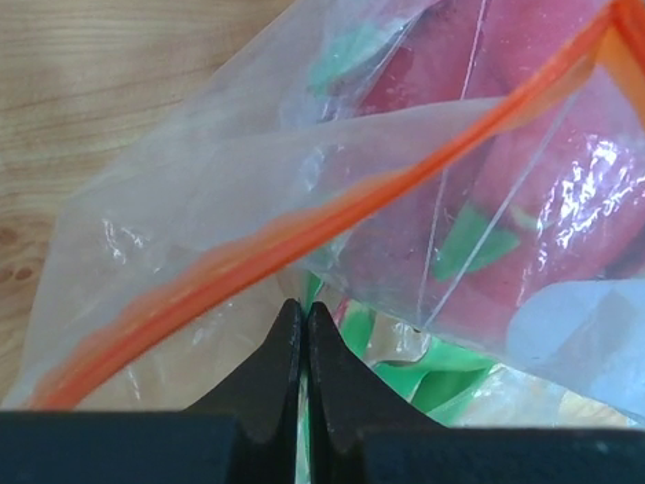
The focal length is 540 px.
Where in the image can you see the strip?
(314, 220)

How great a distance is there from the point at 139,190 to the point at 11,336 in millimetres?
53

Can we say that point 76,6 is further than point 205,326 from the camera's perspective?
No

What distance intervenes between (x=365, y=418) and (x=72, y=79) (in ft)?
0.391

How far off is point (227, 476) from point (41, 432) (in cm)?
1.2

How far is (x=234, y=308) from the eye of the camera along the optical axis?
17.5cm

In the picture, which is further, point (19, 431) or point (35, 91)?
point (35, 91)

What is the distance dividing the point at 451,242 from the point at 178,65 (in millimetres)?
94

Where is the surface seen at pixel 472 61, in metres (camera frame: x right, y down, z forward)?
(0.044, -0.053, 0.159)

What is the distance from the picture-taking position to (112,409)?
0.159 meters

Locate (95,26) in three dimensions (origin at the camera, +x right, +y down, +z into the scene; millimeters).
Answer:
(-61, -57, 141)

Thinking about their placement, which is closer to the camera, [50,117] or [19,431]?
[19,431]

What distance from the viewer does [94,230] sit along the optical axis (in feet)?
0.486

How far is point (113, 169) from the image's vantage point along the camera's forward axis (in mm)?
150

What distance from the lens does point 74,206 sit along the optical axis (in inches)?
5.75

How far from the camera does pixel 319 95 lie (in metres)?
0.158

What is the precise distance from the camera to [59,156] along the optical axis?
0.142m

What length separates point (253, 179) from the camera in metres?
0.149
